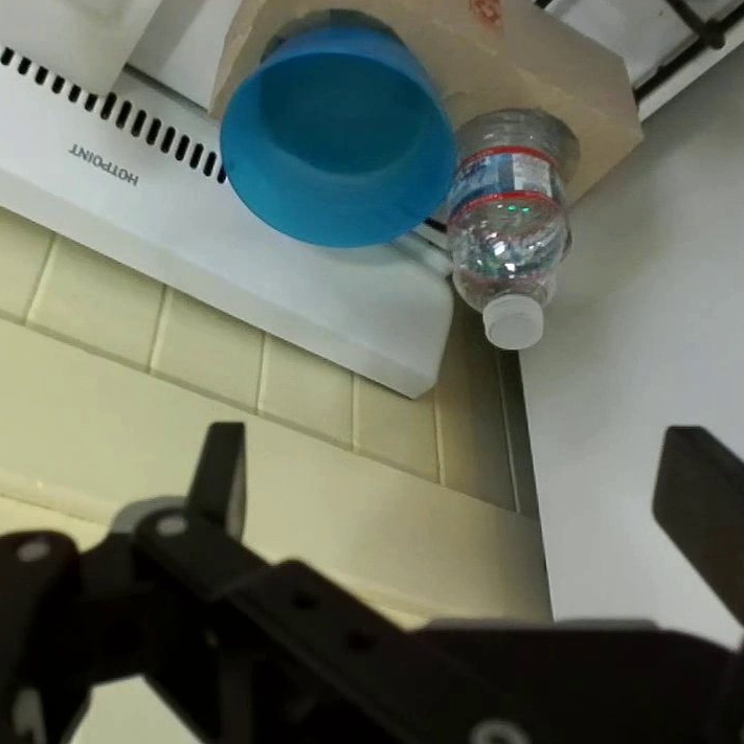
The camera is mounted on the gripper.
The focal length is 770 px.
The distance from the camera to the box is 0.409 m.
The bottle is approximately 0.063 m in width.
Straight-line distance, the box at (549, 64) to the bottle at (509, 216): 0.090 m.
